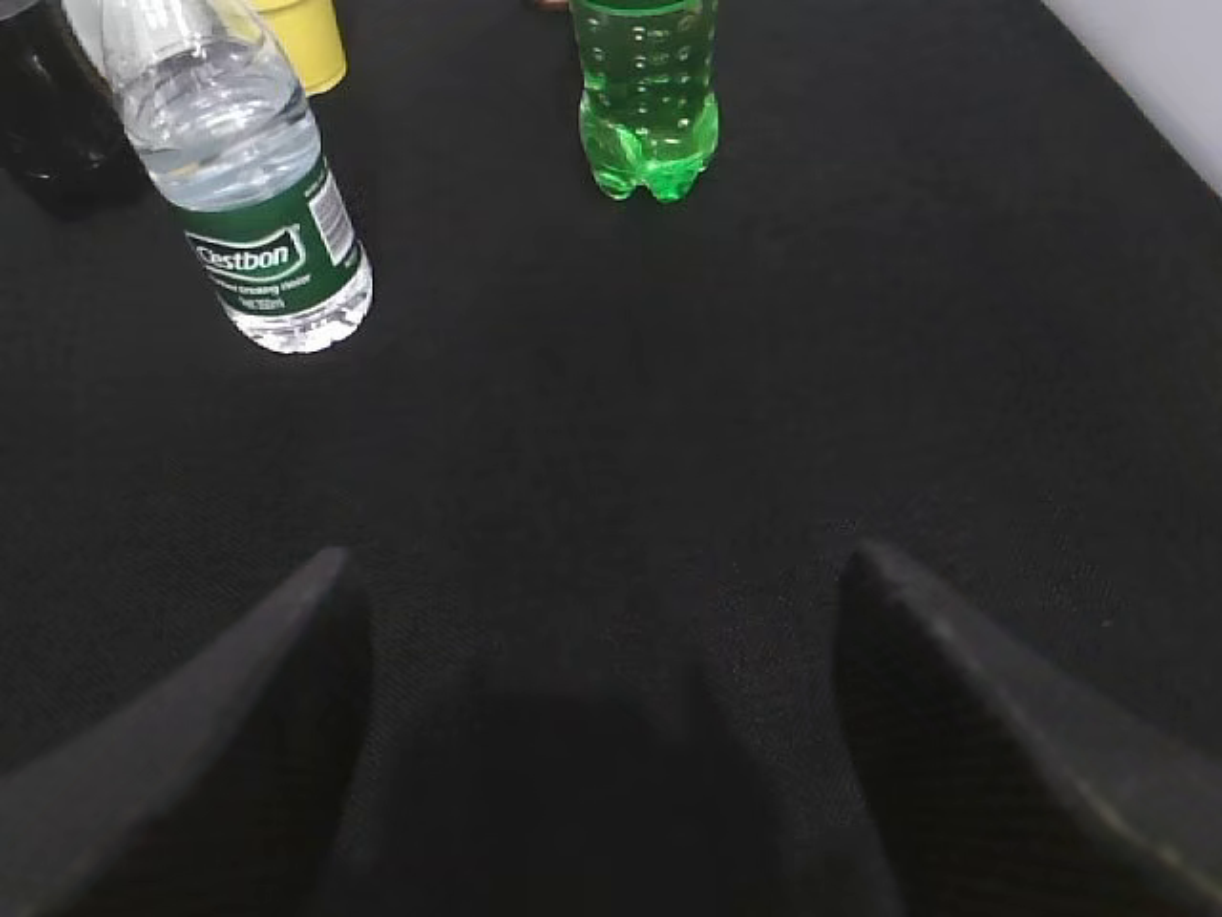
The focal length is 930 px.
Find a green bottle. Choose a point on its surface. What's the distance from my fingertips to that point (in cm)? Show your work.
Where the fingertips would meet: pixel (606, 620), depth ≈ 12.1 cm
Green bottle: pixel (648, 98), depth ≈ 37.6 cm
Forward = object depth − fingertip depth = 37.6 − 12.1 = 25.5 cm
Right of the fingertips ≈ 1.4 cm
Down from the fingertips ≈ -15.5 cm
Total distance = √(forward² + right² + down²) = √(25.5² + 1.4² + (-15.5)²) = 29.9 cm
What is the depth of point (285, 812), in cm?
9.3
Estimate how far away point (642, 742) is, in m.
0.28
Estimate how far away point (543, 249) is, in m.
0.39
